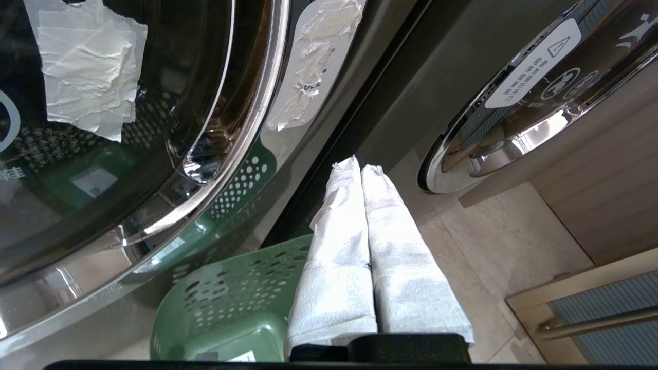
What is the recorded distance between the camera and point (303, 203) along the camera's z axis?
0.438 m

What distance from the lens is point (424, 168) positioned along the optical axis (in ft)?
1.396

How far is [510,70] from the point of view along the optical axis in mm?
308

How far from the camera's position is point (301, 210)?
0.448 meters

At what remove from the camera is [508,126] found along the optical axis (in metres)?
0.509

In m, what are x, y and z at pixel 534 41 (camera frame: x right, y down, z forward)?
(0.177, -0.127, 0.286)

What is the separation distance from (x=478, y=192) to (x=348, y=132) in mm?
819

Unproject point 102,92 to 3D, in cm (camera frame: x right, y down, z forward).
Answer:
(-10.8, -4.6, 15.9)

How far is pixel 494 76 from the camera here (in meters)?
0.308

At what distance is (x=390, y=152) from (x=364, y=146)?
0.126ft

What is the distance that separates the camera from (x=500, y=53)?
0.286 m

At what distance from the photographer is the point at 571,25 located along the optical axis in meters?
0.284

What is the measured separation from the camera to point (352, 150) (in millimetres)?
358

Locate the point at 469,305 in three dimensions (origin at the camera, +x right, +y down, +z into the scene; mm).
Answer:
(391, 324, 928)
